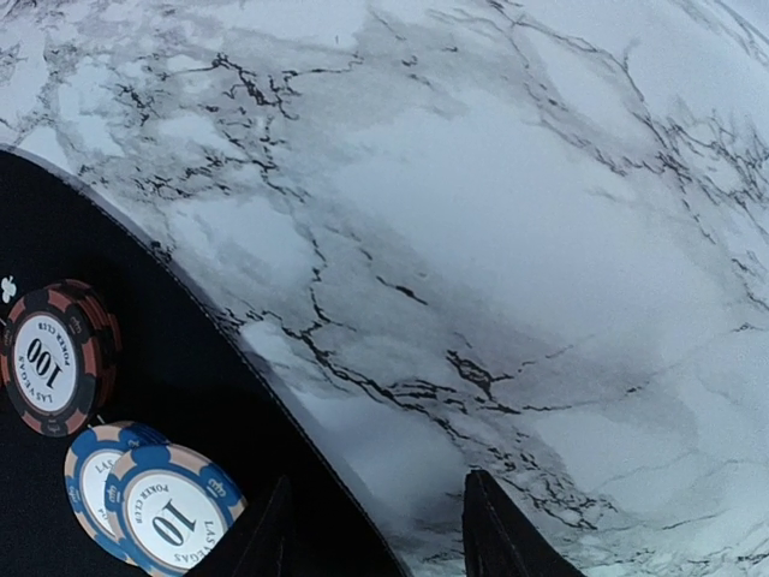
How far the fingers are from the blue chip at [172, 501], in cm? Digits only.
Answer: 5.0
